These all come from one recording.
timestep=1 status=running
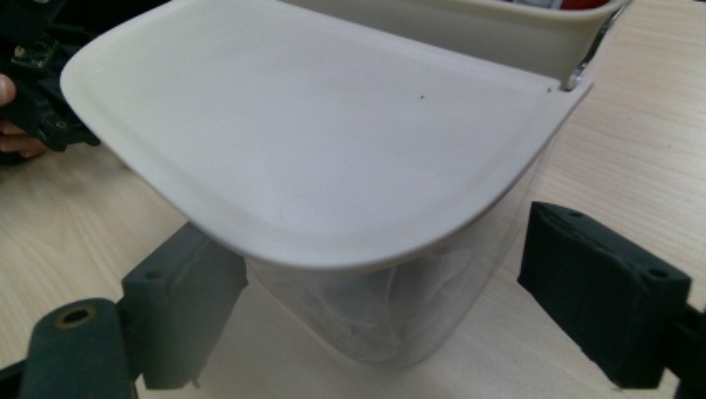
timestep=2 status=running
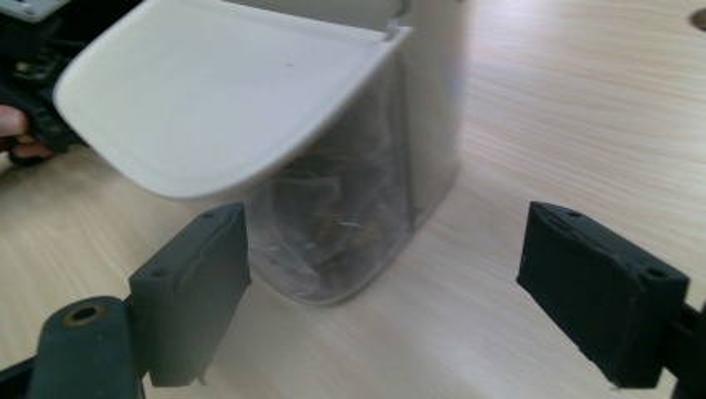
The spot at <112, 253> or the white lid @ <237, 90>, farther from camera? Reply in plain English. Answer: The spot at <112, 253>, it's more distant.
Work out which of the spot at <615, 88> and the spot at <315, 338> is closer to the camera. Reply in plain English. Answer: The spot at <315, 338> is closer to the camera.
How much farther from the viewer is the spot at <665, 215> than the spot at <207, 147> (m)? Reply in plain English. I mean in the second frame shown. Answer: Looks like 0.07 m.
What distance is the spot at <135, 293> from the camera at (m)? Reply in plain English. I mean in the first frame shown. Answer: About 0.06 m.
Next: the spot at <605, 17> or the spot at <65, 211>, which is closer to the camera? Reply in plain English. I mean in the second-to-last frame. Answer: The spot at <605, 17> sits closer.
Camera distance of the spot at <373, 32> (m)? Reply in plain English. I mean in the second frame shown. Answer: Roughly 0.13 m from the viewpoint.
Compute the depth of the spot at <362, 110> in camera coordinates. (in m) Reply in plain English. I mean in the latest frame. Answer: 0.13 m or so.
